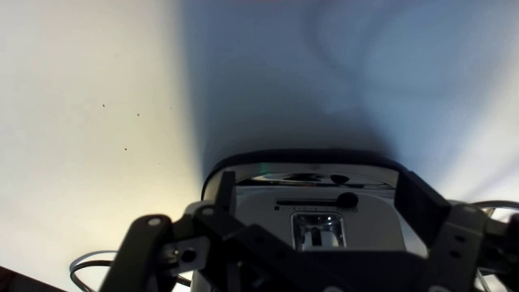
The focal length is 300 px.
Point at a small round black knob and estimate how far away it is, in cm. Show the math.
Location: (347, 200)
Edge pixels: (336, 200), (358, 200)
Size in pixels = 358 - 336 = 22 px
True size ≈ 1.4 cm
Distance = focal length × true size / size in pixels = 300 × 1.4 / 22 = 19.1 cm
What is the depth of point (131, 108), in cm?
22.3
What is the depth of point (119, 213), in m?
0.308
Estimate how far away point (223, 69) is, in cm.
19.8
